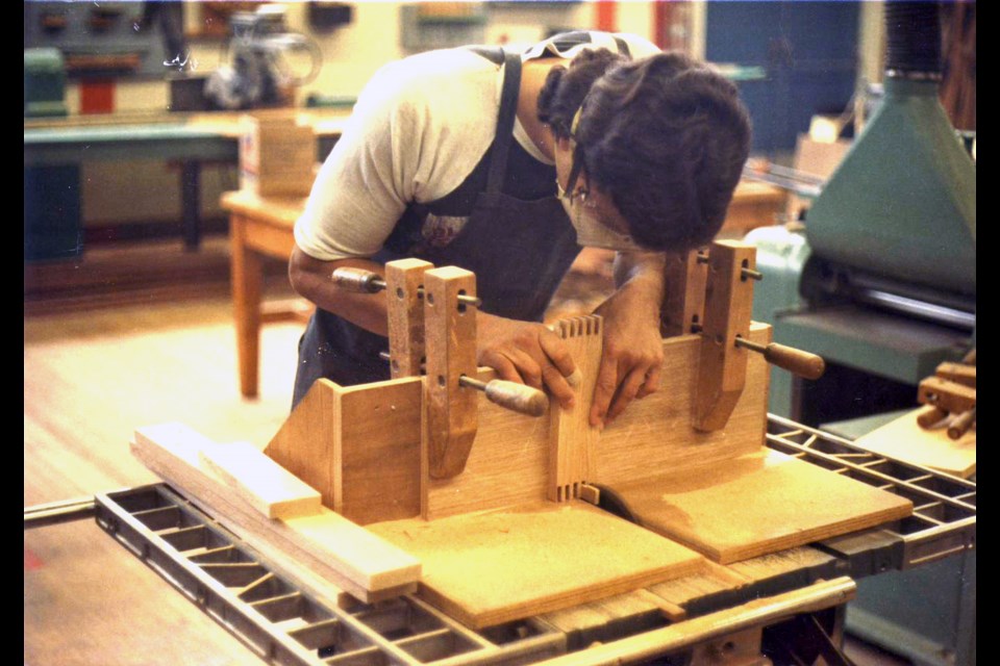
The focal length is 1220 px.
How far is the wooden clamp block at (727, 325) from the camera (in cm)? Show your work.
Endpoints: (734, 242), (715, 431)
Real size ≈ 23.6 cm
Apparent size = √((734 - 715)² + (431 - 242)²) = 190 px
Depth = focal length · real size / apparent size = 1220 · 23.6 / 190 = 151.5 cm
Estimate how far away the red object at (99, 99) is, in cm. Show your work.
Endpoints: (78, 97), (115, 97)
Real size ≈ 18.3 cm
Apparent size = 115 - 78 = 37 px
Depth = focal length · real size / apparent size = 1220 · 18.3 / 37 = 603.4 cm
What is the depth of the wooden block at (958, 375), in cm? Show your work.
Endpoints: (935, 370), (975, 378)
Real size ≈ 7.2 cm
Apparent size = √((975 - 935)² + (378 - 370)²) = 41 px
Depth = focal length · real size / apparent size = 1220 · 7.2 / 41 = 214.2 cm
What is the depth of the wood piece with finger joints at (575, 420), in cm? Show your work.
Endpoints: (578, 316), (570, 500)
Real size ≈ 21.5 cm
Apparent size = √((578 - 570)² + (500 - 316)²) = 184 px
Depth = focal length · real size / apparent size = 1220 · 21.5 / 184 = 142.6 cm
